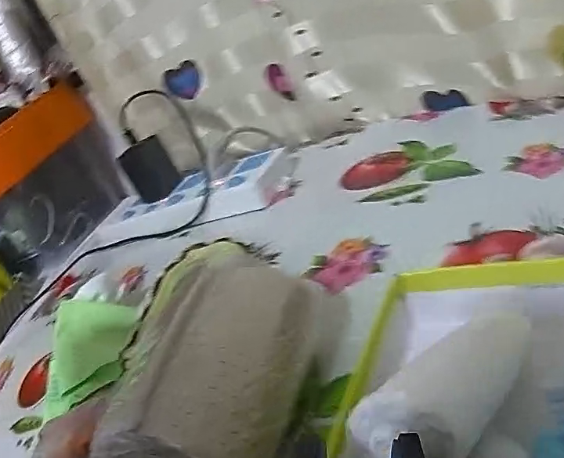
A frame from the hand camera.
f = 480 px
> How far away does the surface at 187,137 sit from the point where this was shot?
50.3 cm.
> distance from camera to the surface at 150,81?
47.3 cm.
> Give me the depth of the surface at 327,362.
20.4 cm.
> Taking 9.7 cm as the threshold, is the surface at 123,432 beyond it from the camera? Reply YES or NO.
YES.
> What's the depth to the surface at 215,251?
28.3 cm.
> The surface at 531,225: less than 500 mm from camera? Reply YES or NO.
YES.
